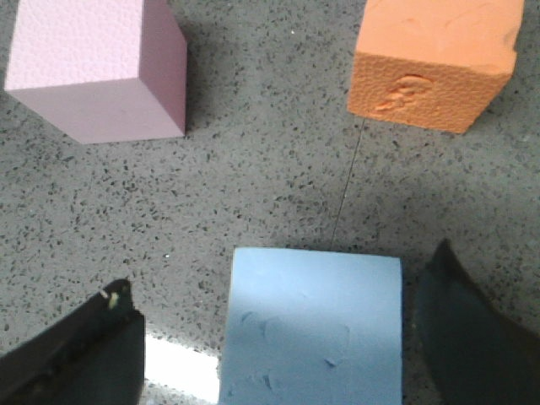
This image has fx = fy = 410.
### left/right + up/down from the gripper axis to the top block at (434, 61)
2.4 in right / 2.4 in up

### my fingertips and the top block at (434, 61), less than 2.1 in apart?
No

